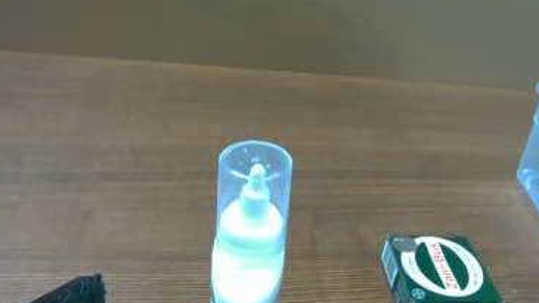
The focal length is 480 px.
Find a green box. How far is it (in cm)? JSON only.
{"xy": [446, 293], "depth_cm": 30.2}
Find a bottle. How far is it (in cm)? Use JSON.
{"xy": [253, 302], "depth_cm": 18.1}
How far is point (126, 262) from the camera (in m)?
0.32
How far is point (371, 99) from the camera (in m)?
0.59
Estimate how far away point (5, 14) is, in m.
0.53
